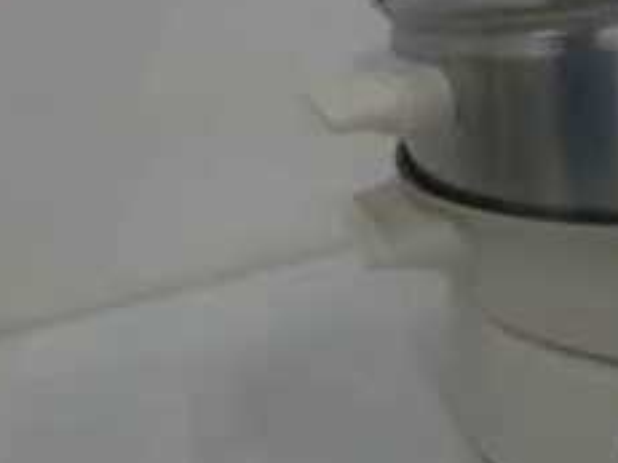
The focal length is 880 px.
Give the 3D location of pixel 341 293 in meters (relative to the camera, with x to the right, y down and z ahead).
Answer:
(0.020, 0.044, 0.643)

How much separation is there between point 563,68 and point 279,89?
375 millimetres

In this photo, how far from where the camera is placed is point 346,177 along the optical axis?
705 millimetres

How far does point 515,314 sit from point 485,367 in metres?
0.047

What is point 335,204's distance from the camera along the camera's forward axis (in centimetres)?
71.1

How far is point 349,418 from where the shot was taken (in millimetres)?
496

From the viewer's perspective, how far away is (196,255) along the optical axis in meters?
0.704

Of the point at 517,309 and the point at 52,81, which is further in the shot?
the point at 52,81

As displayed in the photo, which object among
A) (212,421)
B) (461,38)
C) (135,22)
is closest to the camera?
(461,38)

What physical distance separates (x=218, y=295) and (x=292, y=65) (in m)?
0.180

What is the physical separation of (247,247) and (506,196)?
0.381 metres

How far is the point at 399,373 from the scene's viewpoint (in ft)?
1.749

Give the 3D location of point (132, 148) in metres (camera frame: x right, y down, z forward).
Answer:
(-0.135, -0.064, 0.668)

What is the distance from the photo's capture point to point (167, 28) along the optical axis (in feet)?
2.117

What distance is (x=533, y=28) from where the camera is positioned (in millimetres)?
322

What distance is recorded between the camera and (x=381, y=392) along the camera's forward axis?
518 mm

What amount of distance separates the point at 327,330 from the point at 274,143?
0.165 metres

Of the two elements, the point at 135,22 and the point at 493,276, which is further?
the point at 135,22

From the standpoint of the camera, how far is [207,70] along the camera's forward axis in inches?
26.01

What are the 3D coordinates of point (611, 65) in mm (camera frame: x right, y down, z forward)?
(90, -51, 305)

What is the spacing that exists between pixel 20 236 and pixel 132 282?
98mm

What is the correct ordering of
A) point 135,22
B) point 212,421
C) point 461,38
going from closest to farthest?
point 461,38 → point 212,421 → point 135,22

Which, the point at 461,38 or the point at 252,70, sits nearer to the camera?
the point at 461,38
